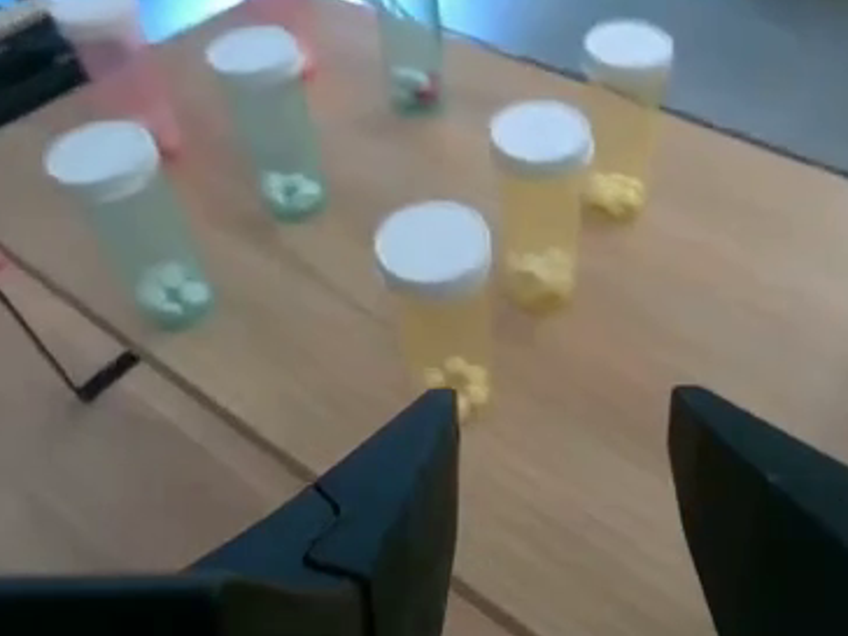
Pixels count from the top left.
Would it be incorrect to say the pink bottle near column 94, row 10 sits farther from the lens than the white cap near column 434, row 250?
no
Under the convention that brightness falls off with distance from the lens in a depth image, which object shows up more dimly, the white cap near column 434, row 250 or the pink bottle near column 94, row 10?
the pink bottle
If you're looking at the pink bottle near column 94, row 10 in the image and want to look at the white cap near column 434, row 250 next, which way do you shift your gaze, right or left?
right
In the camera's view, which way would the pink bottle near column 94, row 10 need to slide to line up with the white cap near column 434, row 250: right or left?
right
